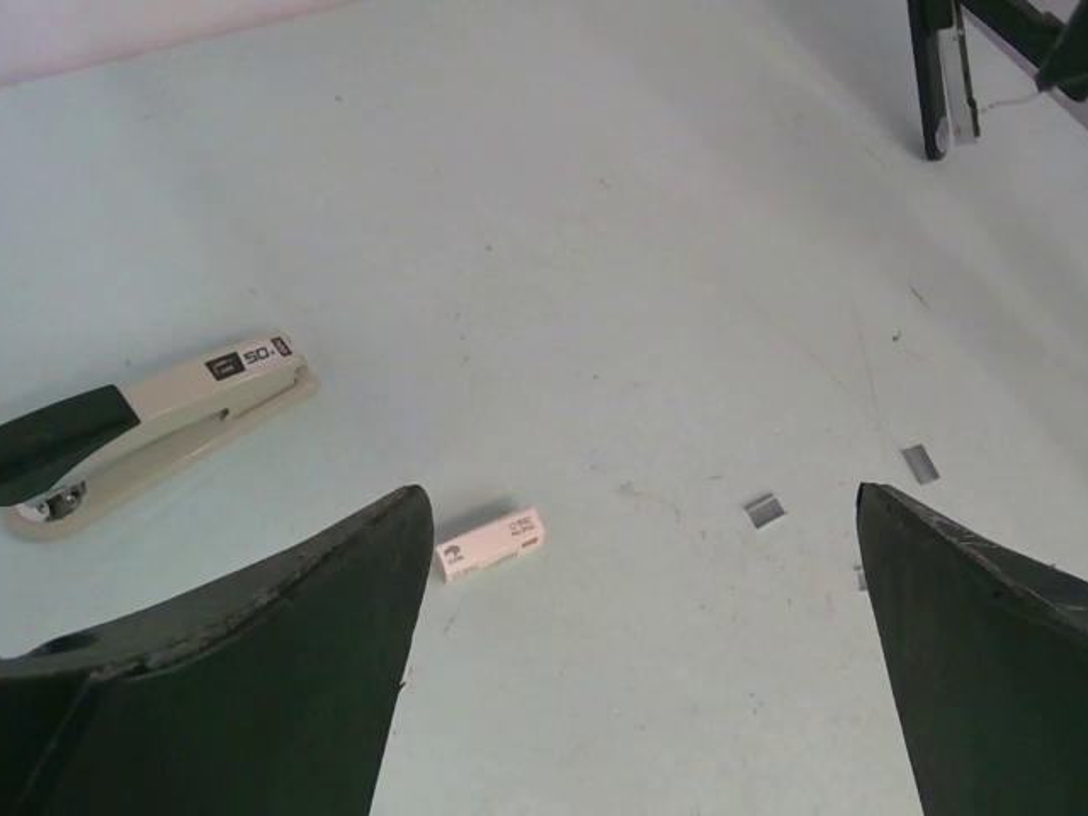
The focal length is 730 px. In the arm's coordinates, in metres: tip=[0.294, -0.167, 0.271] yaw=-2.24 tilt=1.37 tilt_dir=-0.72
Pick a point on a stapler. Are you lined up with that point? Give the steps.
Stapler: at (60, 466)
Where the gripper would land if lowered straight down: (543, 676)
Gap right in the picture ~ -0.223 m
Gap up in the picture ~ 0.075 m
Picture right, in the arm's axes = (cos(yaw), sin(yaw)) = (cos(-2.24), sin(-2.24)) = (-0.620, -0.784)
Picture up, in the arm's axes = (-sin(yaw), cos(yaw)) = (0.784, -0.620)
Move = gap right * picture right + gap up * picture up = -0.223 * (-0.620, -0.784) + 0.075 * (0.784, -0.620) = (0.197, 0.128) m
Goal = tip + move = (0.294, -0.167) + (0.197, 0.128) = (0.491, -0.039) m
Distance to move = sqrt(0.197**2 + 0.128**2) = 0.235 m
Lined up (within 0.02 m)? 0.235 >= 0.02, so no
